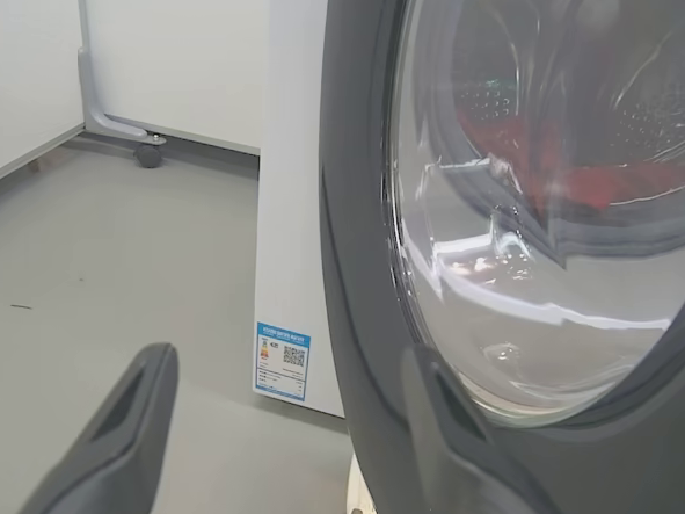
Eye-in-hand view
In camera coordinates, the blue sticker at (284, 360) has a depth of 25.4in.
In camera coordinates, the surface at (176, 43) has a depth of 47.4in.
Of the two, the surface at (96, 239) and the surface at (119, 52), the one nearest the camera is the surface at (96, 239).
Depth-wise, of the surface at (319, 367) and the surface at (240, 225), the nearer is the surface at (319, 367).
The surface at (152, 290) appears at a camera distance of 35.3in.
